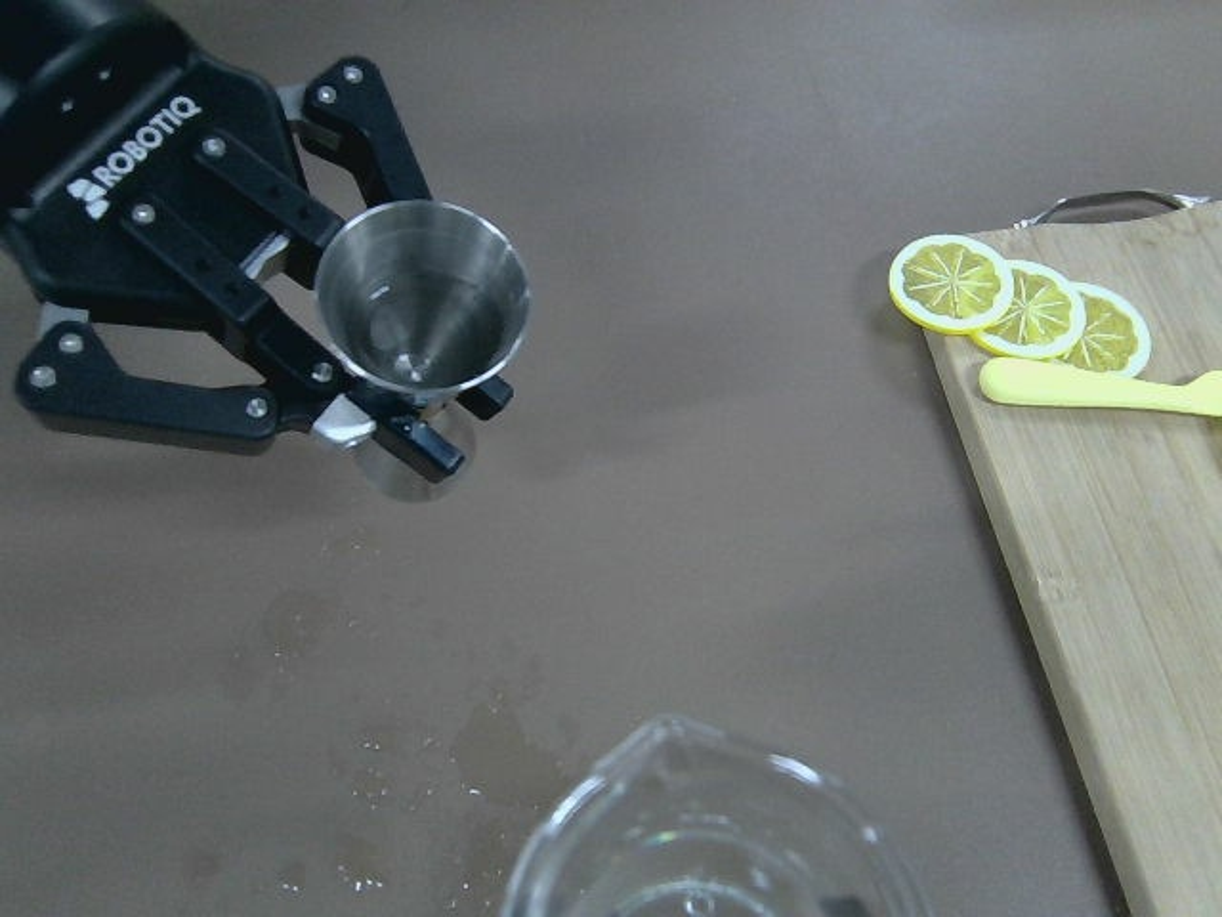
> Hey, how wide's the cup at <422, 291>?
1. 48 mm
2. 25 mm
1
